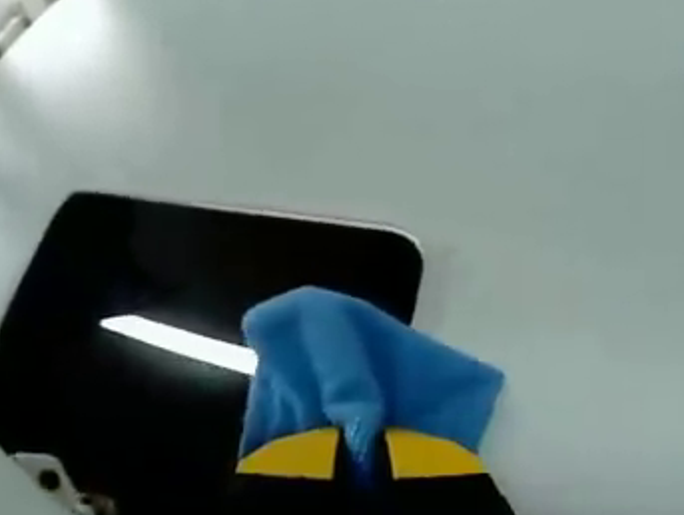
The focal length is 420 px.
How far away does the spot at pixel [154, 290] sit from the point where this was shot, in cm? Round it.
Looks like 18 centimetres.

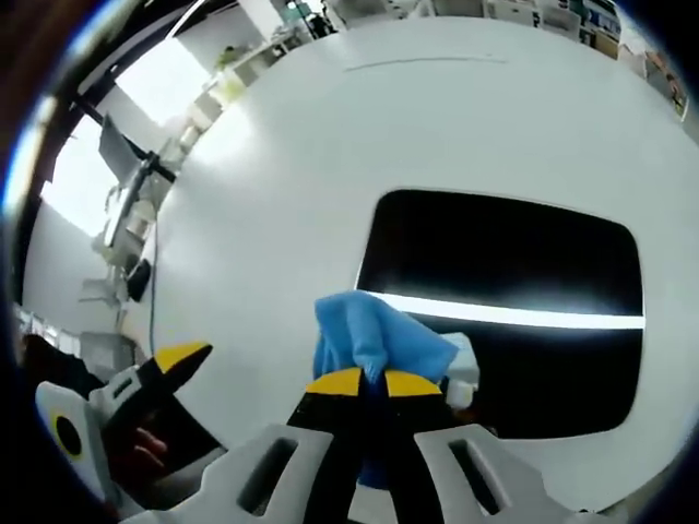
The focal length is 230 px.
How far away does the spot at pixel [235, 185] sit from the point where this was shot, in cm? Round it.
Looks like 27 centimetres.

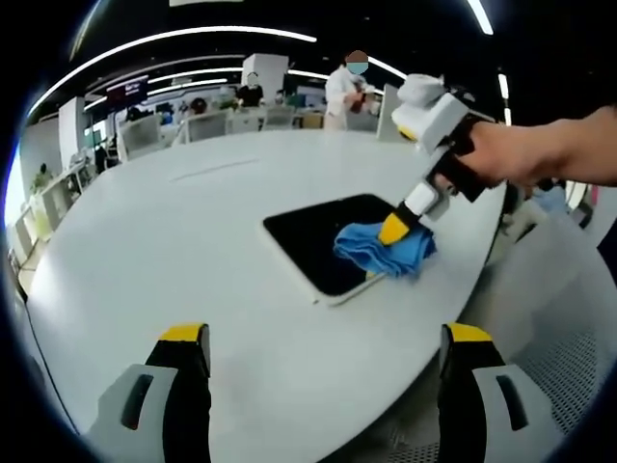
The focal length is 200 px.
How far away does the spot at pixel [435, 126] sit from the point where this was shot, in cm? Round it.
Looks like 14 centimetres.

